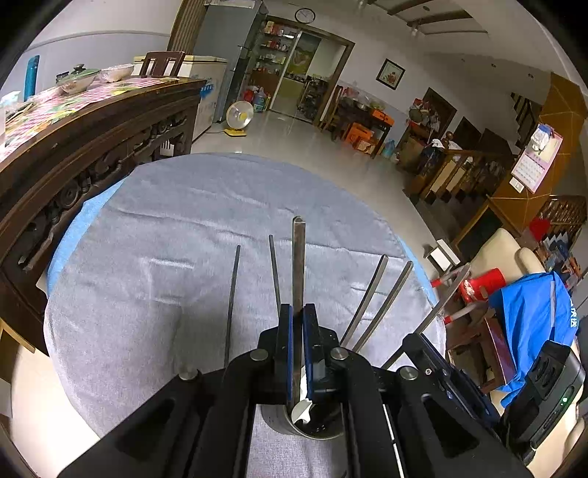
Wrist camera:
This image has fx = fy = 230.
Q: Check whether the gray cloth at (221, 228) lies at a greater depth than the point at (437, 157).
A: No.
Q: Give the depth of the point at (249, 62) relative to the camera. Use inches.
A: 101.7 in.
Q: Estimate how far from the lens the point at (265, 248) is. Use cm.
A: 42.1 cm.
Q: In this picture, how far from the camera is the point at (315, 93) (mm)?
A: 4356 mm.
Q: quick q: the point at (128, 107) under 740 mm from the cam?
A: Yes.
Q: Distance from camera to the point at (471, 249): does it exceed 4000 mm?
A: No.
